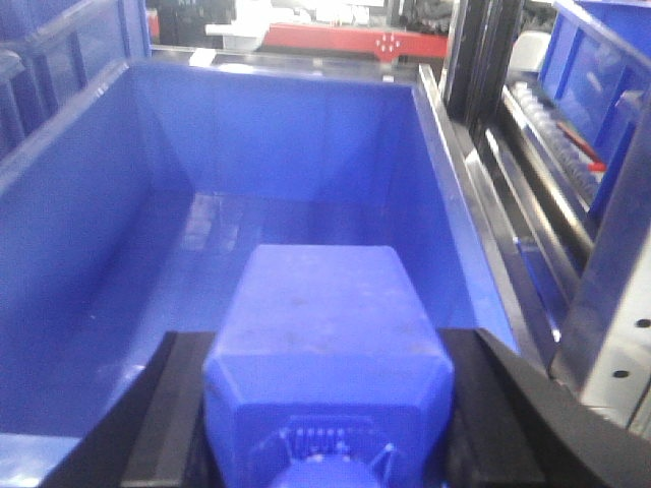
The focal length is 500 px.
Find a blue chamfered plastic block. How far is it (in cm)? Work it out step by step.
Pixel: (329, 366)
Opposite edges: (204, 366), (451, 366)
Size in pixels = 451 - 204 = 247 px
Actual size: about 3.8 cm
Depth = focal length * actual size / size in pixels = 500 * 3.8 / 247 = 7.7 cm
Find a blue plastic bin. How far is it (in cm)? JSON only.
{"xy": [595, 73], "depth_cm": 86.1}
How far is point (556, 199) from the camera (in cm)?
72.0
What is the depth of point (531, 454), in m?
0.07
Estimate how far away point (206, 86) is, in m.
0.60
